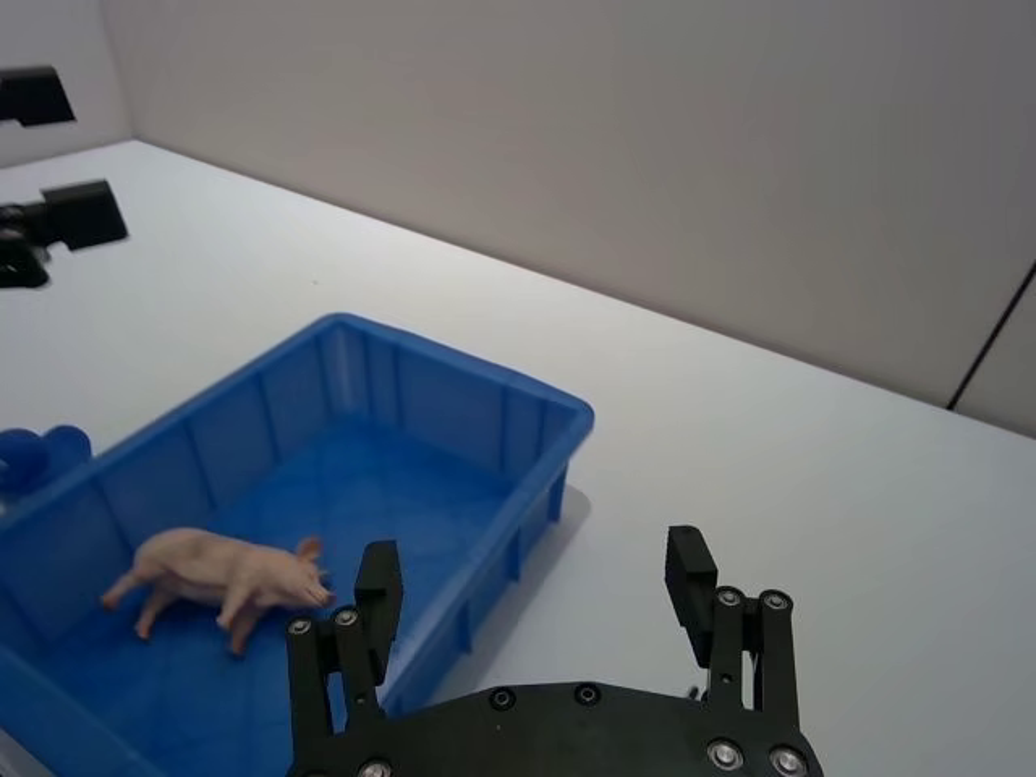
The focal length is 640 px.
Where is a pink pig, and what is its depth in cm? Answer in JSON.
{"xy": [243, 578], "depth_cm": 28.0}
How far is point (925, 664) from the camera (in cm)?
30.4
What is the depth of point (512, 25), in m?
0.507
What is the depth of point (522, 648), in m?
0.297
